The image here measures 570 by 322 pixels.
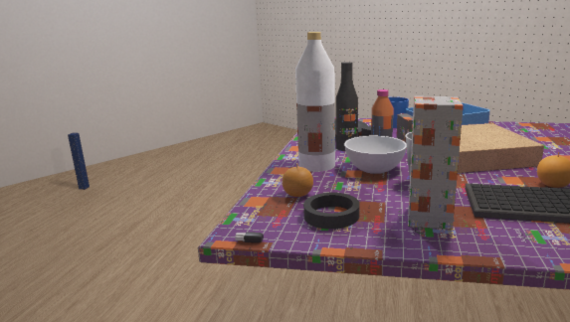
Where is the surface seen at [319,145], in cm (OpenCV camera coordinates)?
(8.1, -3.5, 94.3)

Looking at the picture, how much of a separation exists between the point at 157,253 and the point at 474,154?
202.5 centimetres

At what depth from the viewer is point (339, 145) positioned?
43.37 inches

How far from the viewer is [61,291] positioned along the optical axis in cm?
220.9

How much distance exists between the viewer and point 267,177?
0.945 meters

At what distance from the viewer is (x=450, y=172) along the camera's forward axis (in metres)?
0.640

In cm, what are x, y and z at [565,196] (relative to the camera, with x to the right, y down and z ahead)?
(52.6, 6.7, 72.4)

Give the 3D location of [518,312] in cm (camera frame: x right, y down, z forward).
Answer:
(104.9, 68.3, 177.2)

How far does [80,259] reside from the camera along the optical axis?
2.482 meters

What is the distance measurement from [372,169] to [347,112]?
215 mm

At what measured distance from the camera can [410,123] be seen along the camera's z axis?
106.6cm

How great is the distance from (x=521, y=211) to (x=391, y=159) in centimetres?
28.5

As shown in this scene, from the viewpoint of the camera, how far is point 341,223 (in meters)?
0.698

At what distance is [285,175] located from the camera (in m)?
0.817

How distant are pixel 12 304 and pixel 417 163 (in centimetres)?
219.8

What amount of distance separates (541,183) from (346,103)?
490 mm

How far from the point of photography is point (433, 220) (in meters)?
0.674
